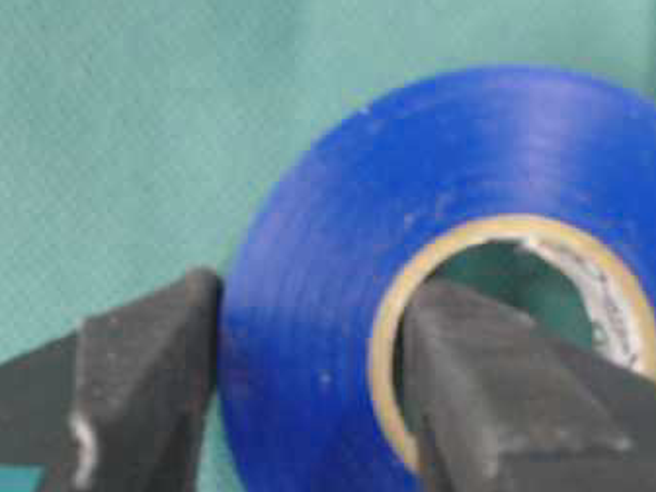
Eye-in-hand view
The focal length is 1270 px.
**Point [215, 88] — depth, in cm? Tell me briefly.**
Point [215, 88] lies at roughly 18.2 cm from the camera.

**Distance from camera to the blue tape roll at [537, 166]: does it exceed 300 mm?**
no

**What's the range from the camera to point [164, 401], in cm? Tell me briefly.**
Point [164, 401] appears at a camera distance of 12.2 cm.

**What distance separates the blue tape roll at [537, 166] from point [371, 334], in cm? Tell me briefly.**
Going straight from the blue tape roll at [537, 166] to point [371, 334] covers 2.8 cm.

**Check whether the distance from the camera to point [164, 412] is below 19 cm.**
yes

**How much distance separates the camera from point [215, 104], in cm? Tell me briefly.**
Point [215, 104] has a depth from the camera of 18.2 cm.

